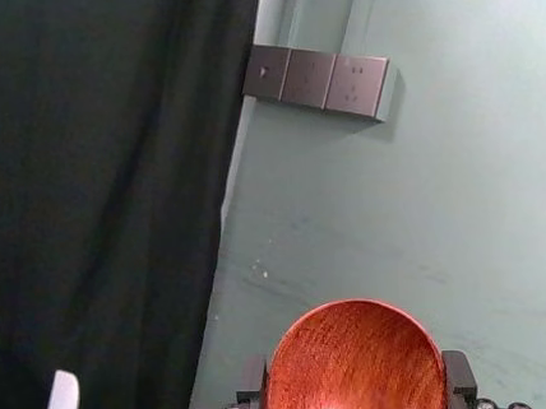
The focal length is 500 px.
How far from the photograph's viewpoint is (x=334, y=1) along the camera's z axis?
31.66 inches

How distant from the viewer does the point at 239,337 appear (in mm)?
925

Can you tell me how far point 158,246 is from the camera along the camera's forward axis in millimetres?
914

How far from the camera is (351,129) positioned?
788 millimetres

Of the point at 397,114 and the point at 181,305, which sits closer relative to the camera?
the point at 397,114

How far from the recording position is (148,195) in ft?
2.910

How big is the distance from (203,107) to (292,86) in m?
0.169

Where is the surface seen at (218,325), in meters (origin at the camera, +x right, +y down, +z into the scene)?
(-0.099, 0.226, 0.958)

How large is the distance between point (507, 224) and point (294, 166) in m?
0.361

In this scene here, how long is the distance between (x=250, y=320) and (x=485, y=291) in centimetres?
42.0

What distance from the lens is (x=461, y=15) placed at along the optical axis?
67.6cm

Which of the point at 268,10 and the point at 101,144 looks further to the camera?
the point at 268,10

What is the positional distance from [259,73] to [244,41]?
0.065m

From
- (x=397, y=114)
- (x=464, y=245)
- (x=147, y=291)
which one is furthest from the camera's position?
(x=147, y=291)

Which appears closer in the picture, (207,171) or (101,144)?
(101,144)

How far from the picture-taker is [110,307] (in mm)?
914

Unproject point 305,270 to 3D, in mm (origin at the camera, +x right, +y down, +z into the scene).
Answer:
(55, 110, 838)

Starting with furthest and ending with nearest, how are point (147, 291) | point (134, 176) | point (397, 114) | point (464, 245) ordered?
point (147, 291), point (134, 176), point (397, 114), point (464, 245)

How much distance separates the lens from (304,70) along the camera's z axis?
795 mm

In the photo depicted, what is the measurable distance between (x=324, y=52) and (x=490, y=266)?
1.316ft

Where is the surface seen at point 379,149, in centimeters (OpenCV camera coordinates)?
(16.3, -8.4, 75.7)

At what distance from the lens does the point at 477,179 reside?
664 mm

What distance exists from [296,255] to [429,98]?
0.335 metres
